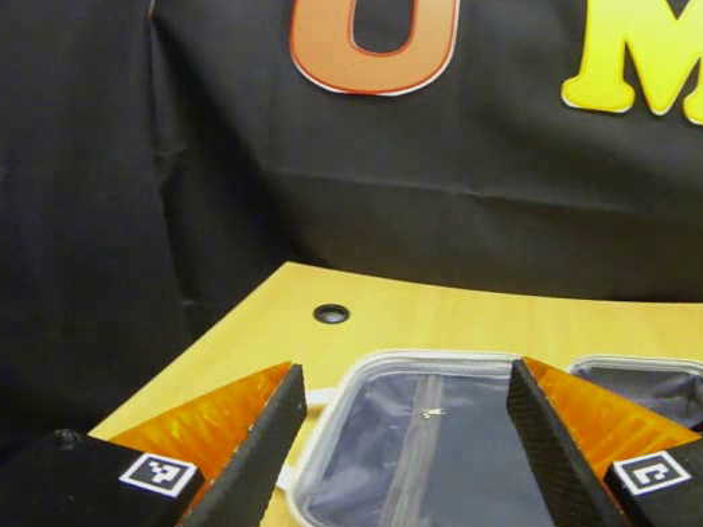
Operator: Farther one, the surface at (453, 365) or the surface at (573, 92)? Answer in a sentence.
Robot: The surface at (573, 92) is further away.
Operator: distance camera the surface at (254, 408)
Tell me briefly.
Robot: Roughly 12.0 centimetres from the viewpoint.
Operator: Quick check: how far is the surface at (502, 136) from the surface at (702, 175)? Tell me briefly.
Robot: approx 32.7 centimetres
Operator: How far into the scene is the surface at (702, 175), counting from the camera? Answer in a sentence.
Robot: The surface at (702, 175) sits about 46.3 centimetres away.
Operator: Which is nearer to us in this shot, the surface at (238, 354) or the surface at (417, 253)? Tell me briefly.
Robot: Closer: the surface at (238, 354)
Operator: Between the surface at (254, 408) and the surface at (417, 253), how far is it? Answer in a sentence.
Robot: I get 55.2 centimetres.
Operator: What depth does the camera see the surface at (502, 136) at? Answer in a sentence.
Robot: I'd estimate 54.2 centimetres.
